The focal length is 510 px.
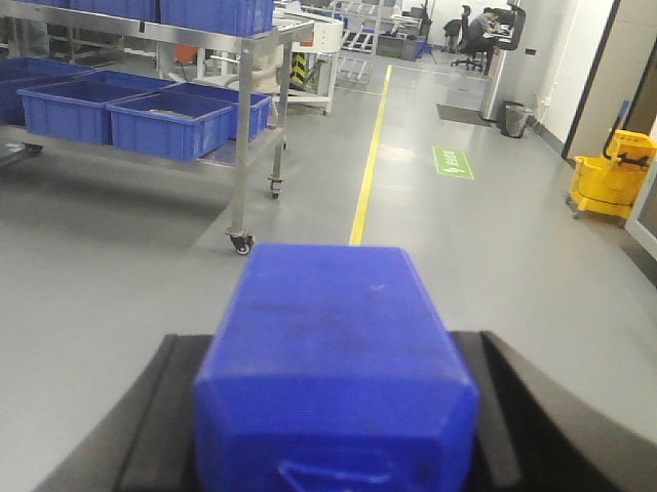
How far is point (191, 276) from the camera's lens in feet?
6.221

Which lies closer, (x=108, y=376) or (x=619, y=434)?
(x=619, y=434)

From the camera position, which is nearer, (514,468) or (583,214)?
(514,468)

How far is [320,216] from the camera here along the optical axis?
251.2cm

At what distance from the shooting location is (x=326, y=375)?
0.076m

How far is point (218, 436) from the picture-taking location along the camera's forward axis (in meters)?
0.068

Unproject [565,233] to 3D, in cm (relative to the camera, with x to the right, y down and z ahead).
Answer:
(124.5, 2.7, 267.1)

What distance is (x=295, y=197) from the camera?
2.689 metres

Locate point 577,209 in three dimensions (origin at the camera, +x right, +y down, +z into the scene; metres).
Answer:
(1.424, -0.106, 2.907)

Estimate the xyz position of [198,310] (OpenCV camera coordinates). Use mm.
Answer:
(-432, 277, 1715)

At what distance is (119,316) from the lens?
5.387 ft

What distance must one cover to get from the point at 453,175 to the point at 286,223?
1.387 metres

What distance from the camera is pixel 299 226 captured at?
2394 millimetres

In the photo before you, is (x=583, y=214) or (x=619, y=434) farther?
(x=583, y=214)

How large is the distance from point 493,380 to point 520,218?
288.5 cm

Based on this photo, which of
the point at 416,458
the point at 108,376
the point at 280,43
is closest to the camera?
the point at 416,458

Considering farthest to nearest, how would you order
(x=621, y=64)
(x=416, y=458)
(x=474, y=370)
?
(x=621, y=64) → (x=474, y=370) → (x=416, y=458)

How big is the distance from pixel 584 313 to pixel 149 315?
1627mm

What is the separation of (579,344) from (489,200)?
4.242 feet

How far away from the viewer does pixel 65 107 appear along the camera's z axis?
1927 mm

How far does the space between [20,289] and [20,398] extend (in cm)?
52.6

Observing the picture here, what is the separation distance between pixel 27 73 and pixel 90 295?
4.071 ft

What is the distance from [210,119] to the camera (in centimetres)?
204.8
